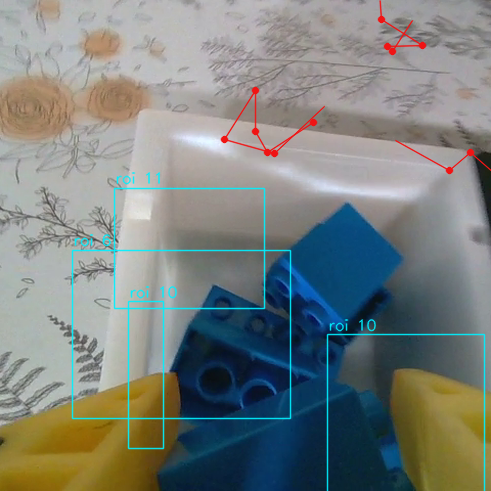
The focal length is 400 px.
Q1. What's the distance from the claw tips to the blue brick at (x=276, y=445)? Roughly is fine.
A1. About 0.02 m straight-line.

